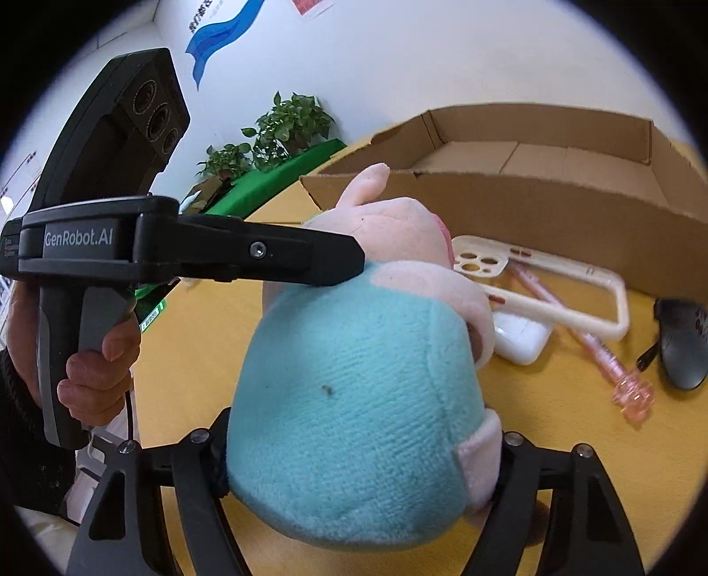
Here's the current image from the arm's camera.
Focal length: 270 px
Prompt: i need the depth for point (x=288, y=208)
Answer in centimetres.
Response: Somewhere near 52 cm.

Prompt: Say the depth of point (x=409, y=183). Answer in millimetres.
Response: It's roughly 190 mm from the lens.

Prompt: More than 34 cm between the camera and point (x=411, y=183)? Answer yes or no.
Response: No.

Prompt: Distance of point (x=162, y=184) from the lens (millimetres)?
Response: Roughly 1632 mm.

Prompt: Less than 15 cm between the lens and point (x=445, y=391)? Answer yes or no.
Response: Yes.

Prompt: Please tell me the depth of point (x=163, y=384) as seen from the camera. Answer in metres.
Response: 0.27 m or so.

